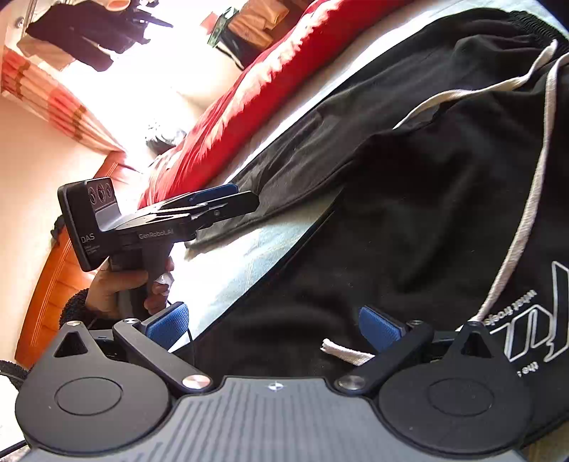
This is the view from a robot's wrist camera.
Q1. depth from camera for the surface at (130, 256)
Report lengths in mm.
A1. 227

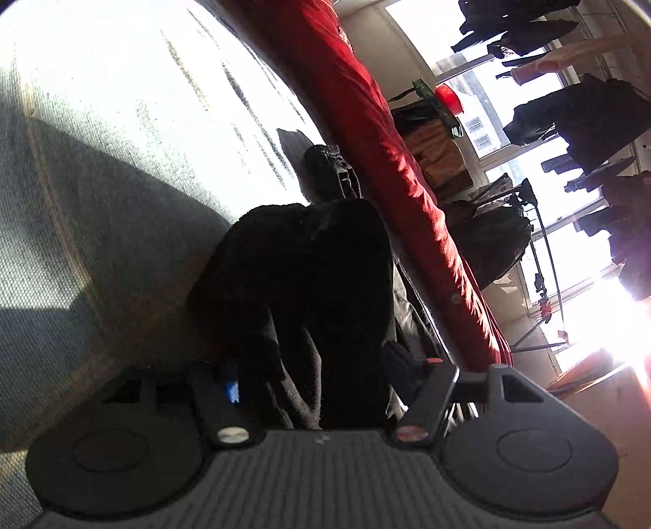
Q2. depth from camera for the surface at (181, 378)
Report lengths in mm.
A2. 85

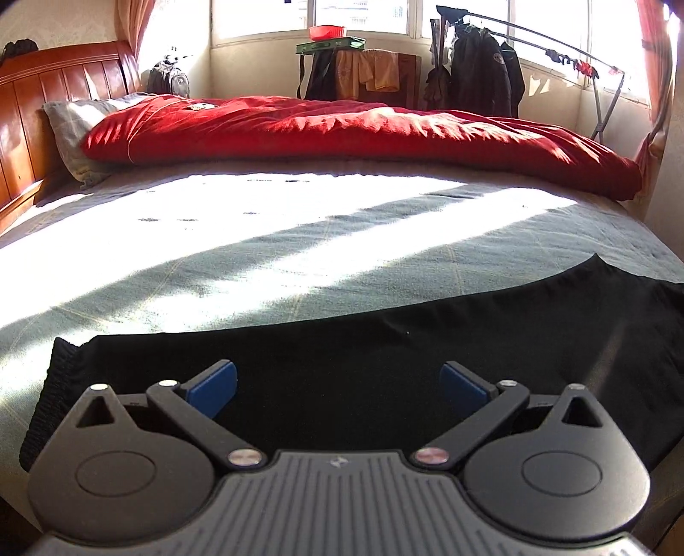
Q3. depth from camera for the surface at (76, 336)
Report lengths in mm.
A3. 245

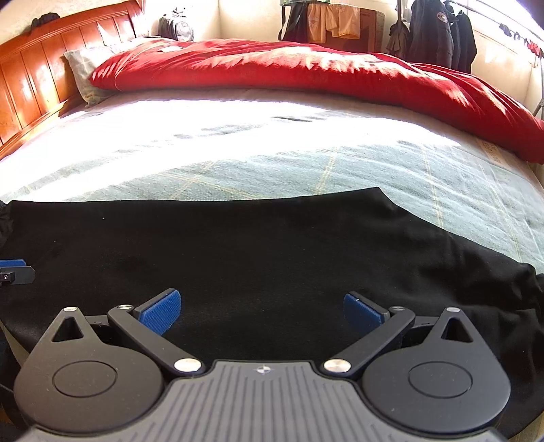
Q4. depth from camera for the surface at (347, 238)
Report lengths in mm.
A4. 236

